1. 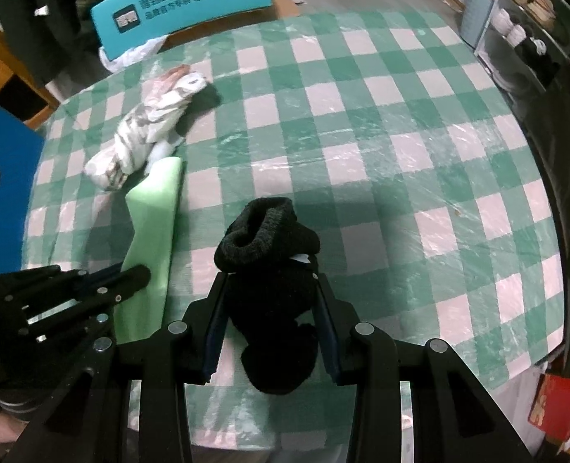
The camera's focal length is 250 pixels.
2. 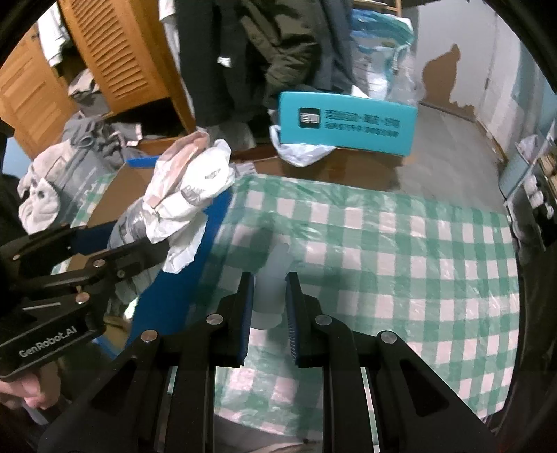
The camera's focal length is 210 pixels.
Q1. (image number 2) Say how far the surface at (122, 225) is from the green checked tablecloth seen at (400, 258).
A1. Just about 353 mm.

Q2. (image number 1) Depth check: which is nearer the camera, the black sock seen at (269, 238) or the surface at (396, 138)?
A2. The nearer one is the black sock seen at (269, 238).

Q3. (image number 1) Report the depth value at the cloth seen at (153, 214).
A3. 183 mm from the camera.

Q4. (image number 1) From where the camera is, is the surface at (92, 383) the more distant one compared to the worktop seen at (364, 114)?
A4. nope

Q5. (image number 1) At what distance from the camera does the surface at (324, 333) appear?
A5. Maybe 85 mm.

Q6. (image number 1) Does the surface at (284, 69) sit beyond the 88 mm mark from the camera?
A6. yep

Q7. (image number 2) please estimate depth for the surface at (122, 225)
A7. Its depth is about 112 mm.

